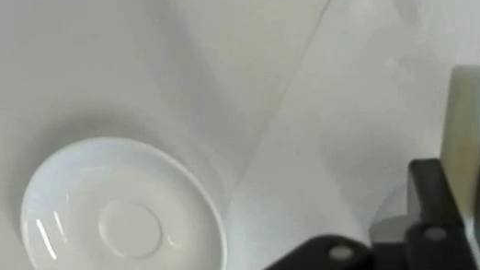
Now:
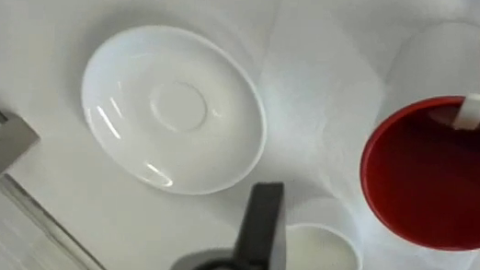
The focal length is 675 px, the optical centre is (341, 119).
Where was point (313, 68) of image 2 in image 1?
[288, 207]
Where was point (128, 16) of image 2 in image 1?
[93, 123]
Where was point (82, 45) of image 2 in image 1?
[35, 148]
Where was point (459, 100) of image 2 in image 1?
hidden
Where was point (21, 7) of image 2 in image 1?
out of view
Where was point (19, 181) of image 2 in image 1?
out of view
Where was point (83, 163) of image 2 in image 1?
out of view
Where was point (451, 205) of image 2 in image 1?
out of view
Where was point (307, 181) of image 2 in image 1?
out of view
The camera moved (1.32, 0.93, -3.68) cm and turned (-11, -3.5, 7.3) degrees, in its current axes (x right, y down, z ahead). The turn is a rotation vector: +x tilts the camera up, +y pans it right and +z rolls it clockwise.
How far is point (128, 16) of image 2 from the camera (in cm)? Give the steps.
Same point in image 1: (93, 123)
Lens distortion: small
With the camera's turn undone = (93, 123) rotated by (11, 3.5, -7.3) degrees = (130, 22)
Parallax in y = 22 − 16 = 6 px, too small to triangulate
Depth by eye ≈ 41.8 cm
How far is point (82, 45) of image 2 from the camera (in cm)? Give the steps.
Same point in image 1: (35, 148)
Lens distortion: small
With the camera's turn undone = (35, 148) rotated by (11, 3.5, -7.3) degrees = (80, 54)
Parallax in y = 54 − 45 = 9 px, too small to triangulate
Depth by eye ≈ 43.3 cm
